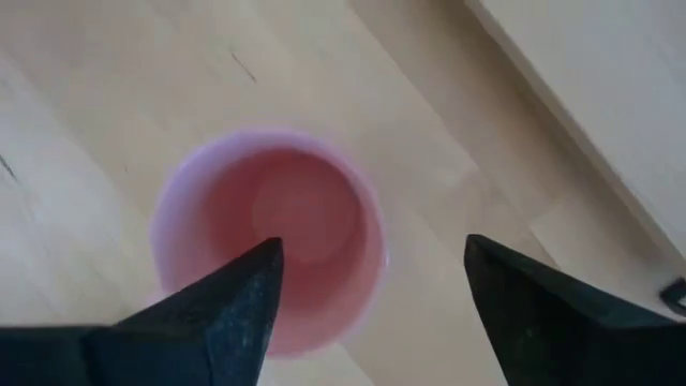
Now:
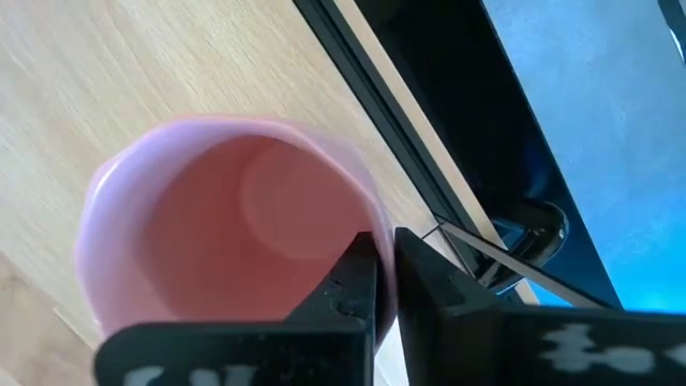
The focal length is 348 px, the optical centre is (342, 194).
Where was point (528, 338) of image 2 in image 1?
on the gripper
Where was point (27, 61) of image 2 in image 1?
out of view
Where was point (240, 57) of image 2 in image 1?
out of view
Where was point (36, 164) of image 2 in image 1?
[633, 33]
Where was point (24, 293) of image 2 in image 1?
[506, 207]
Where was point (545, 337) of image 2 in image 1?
on the gripper
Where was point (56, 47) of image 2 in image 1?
out of view
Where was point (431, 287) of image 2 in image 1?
on the gripper
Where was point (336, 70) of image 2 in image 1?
out of view
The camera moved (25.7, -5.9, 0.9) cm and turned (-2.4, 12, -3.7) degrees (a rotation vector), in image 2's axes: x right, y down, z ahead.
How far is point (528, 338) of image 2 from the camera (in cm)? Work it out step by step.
Match in image 1: it moves with the camera, so can't triangulate
Depth by eye ~ 3.6 cm
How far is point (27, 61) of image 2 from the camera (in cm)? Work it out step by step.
Match in image 1: out of view, so can't triangulate
Depth by eye ~ 16.4 cm
